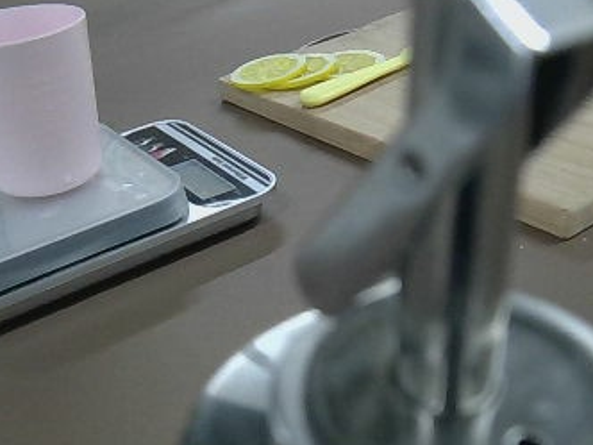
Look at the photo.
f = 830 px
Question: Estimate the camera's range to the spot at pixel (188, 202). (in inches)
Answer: 17.5 inches

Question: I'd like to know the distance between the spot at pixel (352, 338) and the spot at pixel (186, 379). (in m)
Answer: 0.229 metres

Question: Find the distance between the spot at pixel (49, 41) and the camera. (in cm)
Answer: 39.6 centimetres

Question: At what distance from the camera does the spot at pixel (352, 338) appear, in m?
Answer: 0.136 metres

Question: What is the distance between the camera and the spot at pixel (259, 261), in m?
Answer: 0.429 metres

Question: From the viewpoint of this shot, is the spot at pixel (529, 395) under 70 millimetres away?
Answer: no

